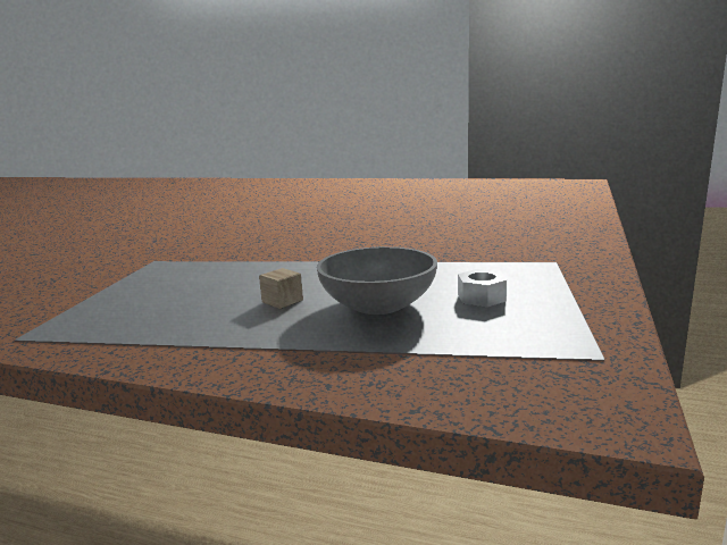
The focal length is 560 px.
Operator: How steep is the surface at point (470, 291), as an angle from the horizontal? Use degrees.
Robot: 90
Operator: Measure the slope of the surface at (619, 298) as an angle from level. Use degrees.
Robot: 0
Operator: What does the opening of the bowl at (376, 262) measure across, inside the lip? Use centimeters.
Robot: 9.7
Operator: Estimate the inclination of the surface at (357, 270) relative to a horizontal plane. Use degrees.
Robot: 56
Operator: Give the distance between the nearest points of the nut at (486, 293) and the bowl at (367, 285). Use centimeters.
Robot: 2.4
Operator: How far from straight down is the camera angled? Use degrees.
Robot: 72
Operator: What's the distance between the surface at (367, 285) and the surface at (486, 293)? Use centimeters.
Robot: 10.8
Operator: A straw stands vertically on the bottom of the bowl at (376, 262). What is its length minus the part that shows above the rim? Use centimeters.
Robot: 3.7
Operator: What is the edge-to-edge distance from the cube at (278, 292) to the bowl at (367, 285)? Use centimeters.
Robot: 2.1
